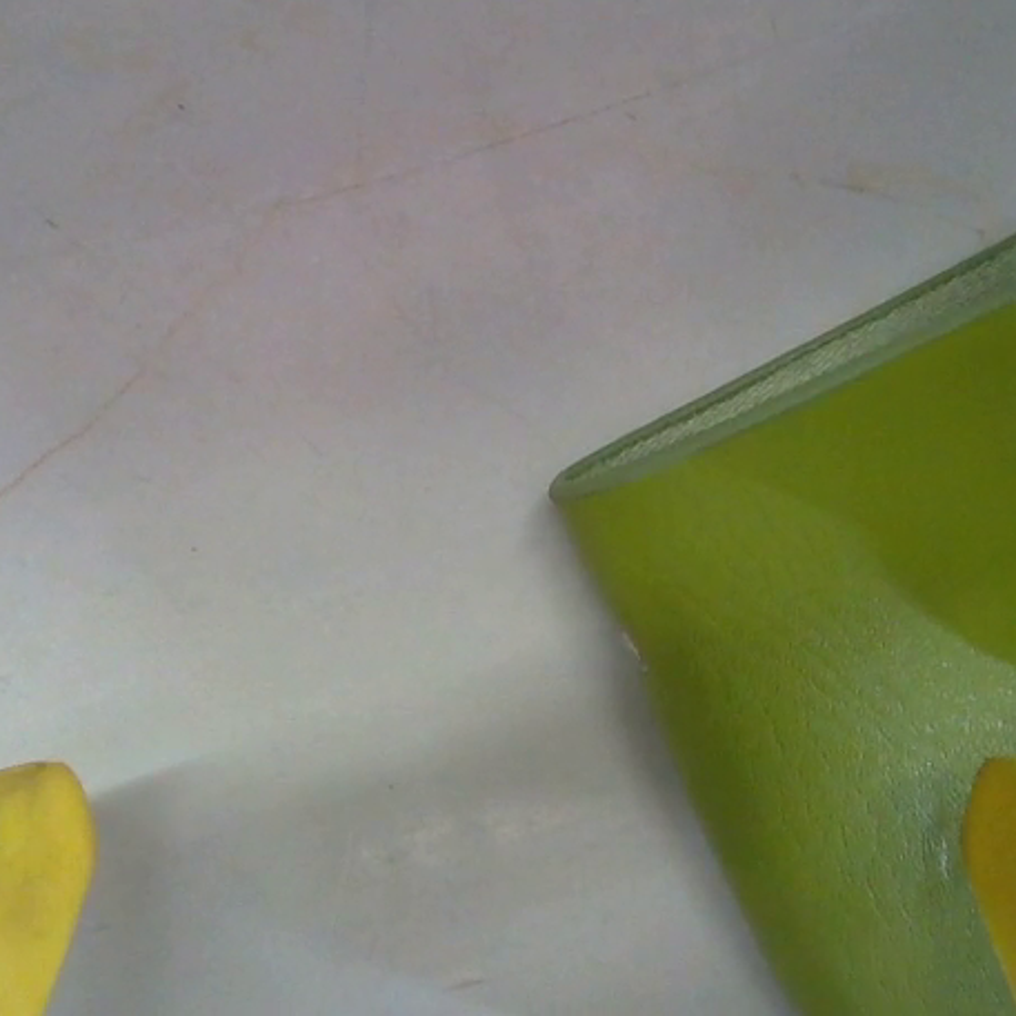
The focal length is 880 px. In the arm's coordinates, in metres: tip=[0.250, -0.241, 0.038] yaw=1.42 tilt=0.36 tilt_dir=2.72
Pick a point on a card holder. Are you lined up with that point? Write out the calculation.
Card holder: pixel (865, 661)
Going straight down, the gripper lands at: (507, 730)
Offset right in the picture ≈ 0.043 m
Offset up in the picture ≈ 0.012 m
Picture right, in the arm's axes = (cos(yaw), sin(yaw)) = (cos(1.42), sin(1.42)) = (0.150, 0.989)
Picture up, in the arm's axes = (-sin(yaw), cos(yaw)) = (-0.989, 0.150)
Move = offset right × picture right + offset up × picture up = 0.043 × (0.150, 0.989) + 0.012 × (-0.989, 0.150) = (-0.005, 0.044) m
Target = tip + move = (0.250, -0.241) + (-0.005, 0.044) = (0.245, -0.197) m
Length of the move = √((-0.005)² + 0.044²) = 0.044 m
Lined up (within 0.02 m)? 0.044 ≥ 0.02, so no
